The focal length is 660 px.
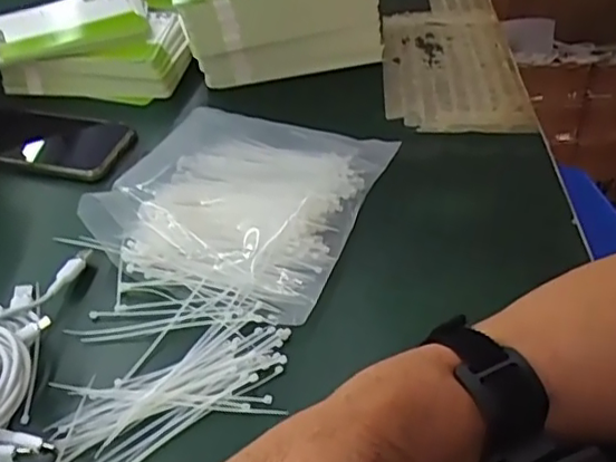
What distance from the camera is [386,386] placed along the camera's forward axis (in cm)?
27.6

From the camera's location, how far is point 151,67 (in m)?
0.60

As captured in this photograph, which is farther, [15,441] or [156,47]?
[156,47]

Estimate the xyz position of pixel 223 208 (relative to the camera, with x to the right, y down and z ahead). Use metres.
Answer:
(-0.061, -0.017, 0.479)

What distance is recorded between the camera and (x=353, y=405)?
0.27 meters

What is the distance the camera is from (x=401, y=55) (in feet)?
2.16

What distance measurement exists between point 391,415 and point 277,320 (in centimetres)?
16.4

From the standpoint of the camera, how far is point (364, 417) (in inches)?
10.42

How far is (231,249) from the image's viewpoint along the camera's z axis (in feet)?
1.50

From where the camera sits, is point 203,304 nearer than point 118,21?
Yes

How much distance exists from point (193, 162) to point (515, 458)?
0.35 meters

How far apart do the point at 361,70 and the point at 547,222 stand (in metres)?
0.24

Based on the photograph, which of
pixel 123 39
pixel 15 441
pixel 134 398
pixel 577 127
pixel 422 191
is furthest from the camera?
pixel 577 127

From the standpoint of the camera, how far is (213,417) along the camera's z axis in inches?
14.99

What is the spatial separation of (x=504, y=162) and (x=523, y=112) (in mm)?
66

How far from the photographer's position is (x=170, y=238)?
18.00 inches

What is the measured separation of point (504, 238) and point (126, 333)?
28.7 cm

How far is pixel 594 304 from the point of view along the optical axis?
0.33 m

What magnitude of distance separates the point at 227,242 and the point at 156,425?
13.7 centimetres

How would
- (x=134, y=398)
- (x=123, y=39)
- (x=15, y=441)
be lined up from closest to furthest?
1. (x=15, y=441)
2. (x=134, y=398)
3. (x=123, y=39)

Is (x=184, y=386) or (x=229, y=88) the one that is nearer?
(x=184, y=386)

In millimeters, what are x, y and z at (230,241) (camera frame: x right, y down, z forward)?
(-54, 7, 462)

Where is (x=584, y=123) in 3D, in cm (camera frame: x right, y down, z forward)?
(49.0, -19.1, 117.0)
